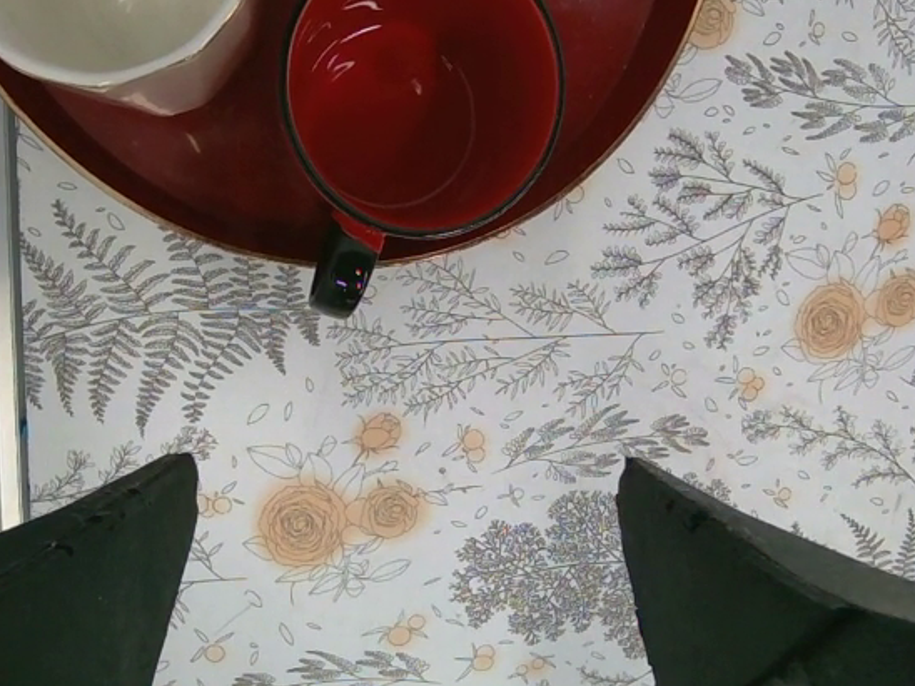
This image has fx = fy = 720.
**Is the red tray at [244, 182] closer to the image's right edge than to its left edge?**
no

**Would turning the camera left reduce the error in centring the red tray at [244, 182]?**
yes

